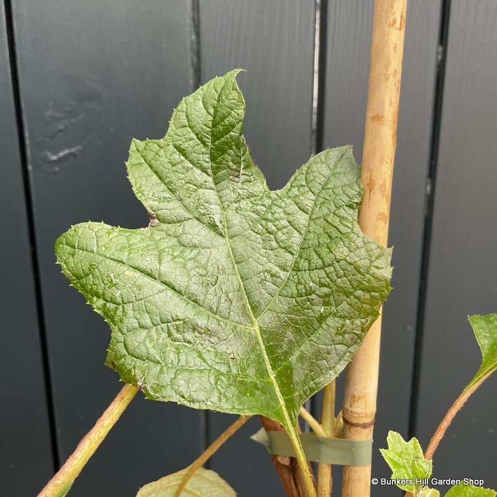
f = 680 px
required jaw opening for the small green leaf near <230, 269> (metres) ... 0.114
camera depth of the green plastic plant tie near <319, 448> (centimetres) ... 27.4
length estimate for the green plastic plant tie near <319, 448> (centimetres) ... 4.9
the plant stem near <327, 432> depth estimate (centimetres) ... 27.8
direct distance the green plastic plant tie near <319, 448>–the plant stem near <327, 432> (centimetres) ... 0.8
